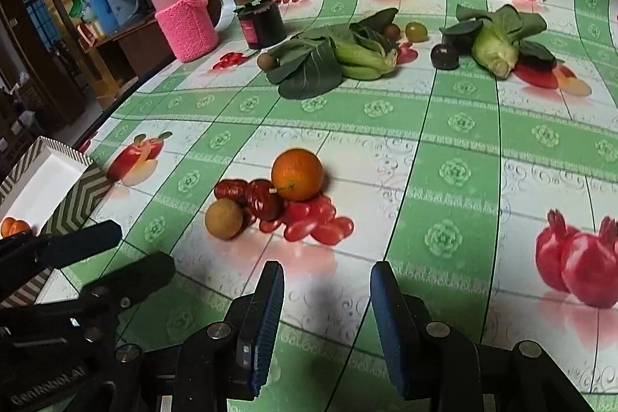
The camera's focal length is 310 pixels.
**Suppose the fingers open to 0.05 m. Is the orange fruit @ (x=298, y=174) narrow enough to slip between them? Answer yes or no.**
Yes.

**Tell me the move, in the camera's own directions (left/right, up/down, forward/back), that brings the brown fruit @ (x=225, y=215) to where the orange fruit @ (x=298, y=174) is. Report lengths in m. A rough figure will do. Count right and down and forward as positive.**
+0.04, -0.02, +0.00

